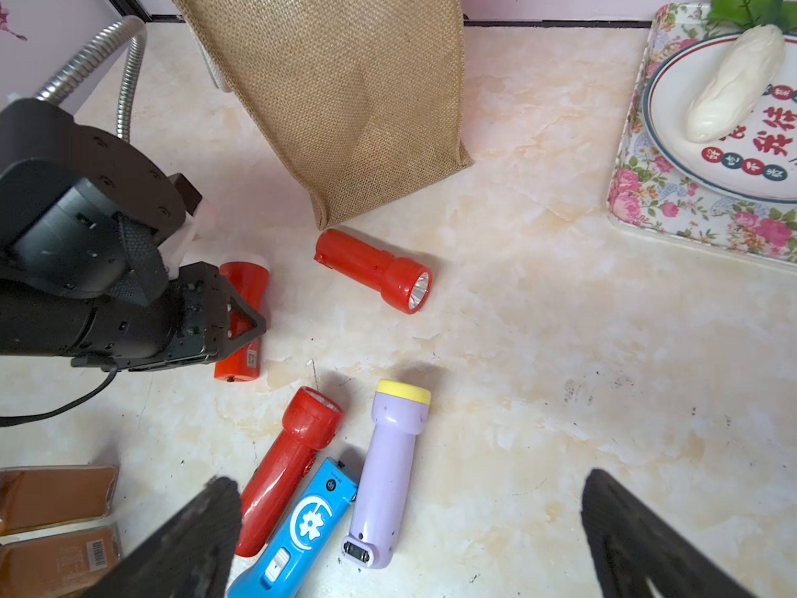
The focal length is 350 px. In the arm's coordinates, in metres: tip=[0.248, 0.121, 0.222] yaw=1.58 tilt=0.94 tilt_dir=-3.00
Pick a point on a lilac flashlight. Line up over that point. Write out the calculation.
Lilac flashlight: at (400, 406)
Spot straight below the gripper: (461, 489)
Gap right in the picture ≈ -0.041 m
Gap up in the picture ≈ 0.053 m
Picture right, in the arm's axes = (cos(yaw), sin(yaw)) = (cos(1.58), sin(1.58)) = (-0.009, 1.000)
Picture up, in the arm's axes = (-sin(yaw), cos(yaw)) = (-1.000, -0.009)
Move = gap right × picture right + gap up × picture up = -0.041 × (-0.009, 1.000) + 0.053 × (-1.000, -0.009) = (-0.053, -0.041) m
New position = tip + move = (0.248, 0.121) + (-0.053, -0.041) = (0.195, 0.080) m
Length of the move = √((-0.053)² + (-0.041)²) = 0.067 m
Lined up to begin with (within 0.02 m)? 0.067 ≥ 0.02, so no
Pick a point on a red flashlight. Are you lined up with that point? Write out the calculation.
Red flashlight: at (313, 417)
Spot straight below the gripper: (461, 489)
Gap right in the picture ≈ -0.113 m
Gap up in the picture ≈ 0.048 m
Picture right, in the arm's axes = (cos(yaw), sin(yaw)) = (cos(1.58), sin(1.58)) = (-0.009, 1.000)
Picture up, in the arm's axes = (-sin(yaw), cos(yaw)) = (-1.000, -0.009)
Move = gap right × picture right + gap up × picture up = -0.113 × (-0.009, 1.000) + 0.048 × (-1.000, -0.009) = (-0.047, -0.113) m
New position = tip + move = (0.248, 0.121) + (-0.047, -0.113) = (0.201, 0.008) m
Length of the move = √((-0.047)² + (-0.113)²) = 0.122 m
Lined up (within 0.02 m)? 0.122 ≥ 0.02, so no
